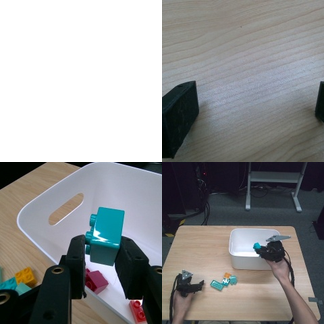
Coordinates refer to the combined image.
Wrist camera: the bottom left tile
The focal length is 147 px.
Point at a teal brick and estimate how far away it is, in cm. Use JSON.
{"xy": [106, 235], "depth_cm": 9.6}
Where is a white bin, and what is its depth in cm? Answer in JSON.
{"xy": [154, 202], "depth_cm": 23.2}
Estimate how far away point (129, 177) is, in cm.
23.2
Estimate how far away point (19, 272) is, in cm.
28.0
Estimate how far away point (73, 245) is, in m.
0.091
